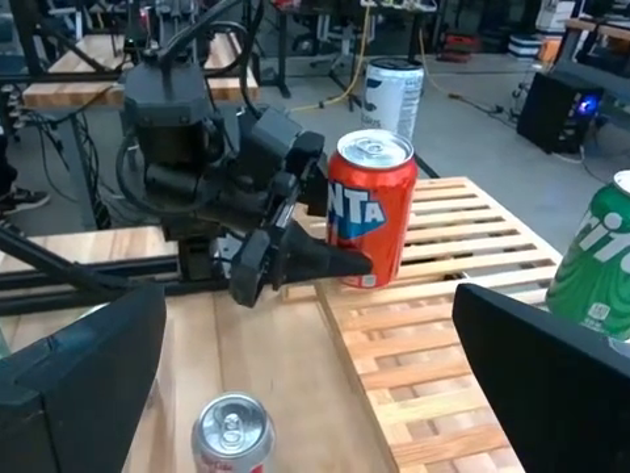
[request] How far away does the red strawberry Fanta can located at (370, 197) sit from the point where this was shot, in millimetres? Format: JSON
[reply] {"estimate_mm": 312}
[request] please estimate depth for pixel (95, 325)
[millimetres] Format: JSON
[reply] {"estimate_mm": 77}
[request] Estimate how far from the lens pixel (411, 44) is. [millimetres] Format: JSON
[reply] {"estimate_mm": 4699}
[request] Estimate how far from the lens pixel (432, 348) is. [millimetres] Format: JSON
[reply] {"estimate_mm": 337}
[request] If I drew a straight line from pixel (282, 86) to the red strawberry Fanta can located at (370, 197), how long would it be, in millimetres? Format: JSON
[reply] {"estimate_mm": 4140}
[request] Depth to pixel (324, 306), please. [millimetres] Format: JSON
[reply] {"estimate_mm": 380}
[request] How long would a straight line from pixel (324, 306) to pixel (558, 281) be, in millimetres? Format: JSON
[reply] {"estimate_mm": 190}
